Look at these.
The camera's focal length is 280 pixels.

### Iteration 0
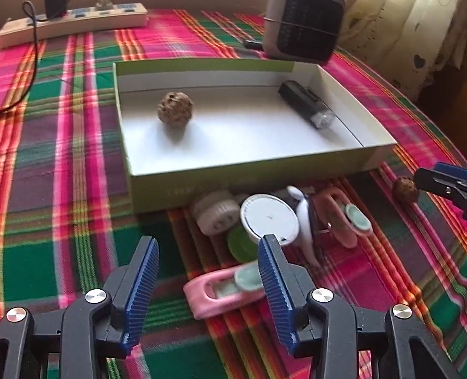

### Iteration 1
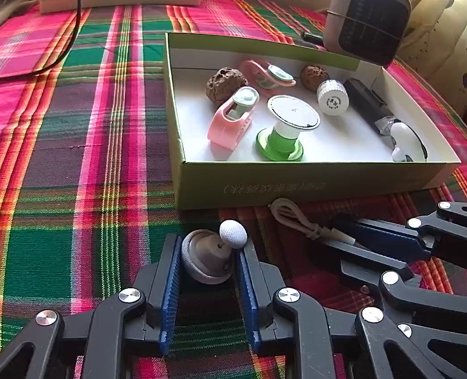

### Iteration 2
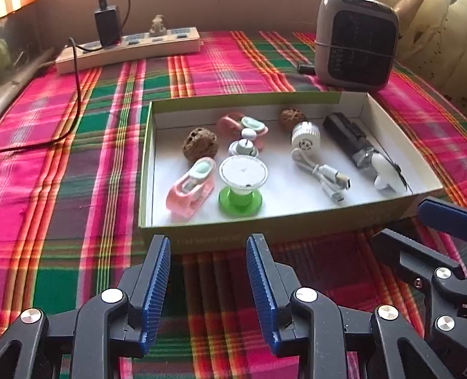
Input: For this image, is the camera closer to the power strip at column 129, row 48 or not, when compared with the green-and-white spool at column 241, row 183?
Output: Nope
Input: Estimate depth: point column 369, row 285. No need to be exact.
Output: 172 mm
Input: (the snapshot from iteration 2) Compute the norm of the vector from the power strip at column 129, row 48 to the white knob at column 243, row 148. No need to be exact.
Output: 304 mm
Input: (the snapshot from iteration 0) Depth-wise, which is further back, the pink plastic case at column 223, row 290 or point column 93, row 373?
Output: The pink plastic case at column 223, row 290
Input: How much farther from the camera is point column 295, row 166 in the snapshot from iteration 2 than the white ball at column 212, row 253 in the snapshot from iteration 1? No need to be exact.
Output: 136 mm
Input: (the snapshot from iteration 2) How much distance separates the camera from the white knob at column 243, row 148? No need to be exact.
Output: 227 mm
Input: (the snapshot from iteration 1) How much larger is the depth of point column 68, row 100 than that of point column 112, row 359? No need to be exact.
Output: 119 mm
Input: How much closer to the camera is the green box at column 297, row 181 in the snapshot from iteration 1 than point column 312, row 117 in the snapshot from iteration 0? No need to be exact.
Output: 127 mm
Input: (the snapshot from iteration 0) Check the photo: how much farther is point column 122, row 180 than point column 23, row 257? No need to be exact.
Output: 54 mm
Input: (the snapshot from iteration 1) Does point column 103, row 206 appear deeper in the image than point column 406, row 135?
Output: Nope
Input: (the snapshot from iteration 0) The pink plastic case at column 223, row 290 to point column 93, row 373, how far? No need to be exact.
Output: 88 mm
